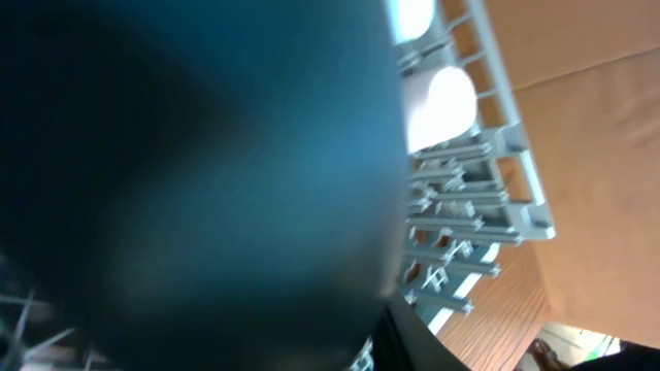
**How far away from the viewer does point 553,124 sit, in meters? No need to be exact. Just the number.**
0.46

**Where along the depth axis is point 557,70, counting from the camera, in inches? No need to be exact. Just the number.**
17

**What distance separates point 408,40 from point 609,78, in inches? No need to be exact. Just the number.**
11

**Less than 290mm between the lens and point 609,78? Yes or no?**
no

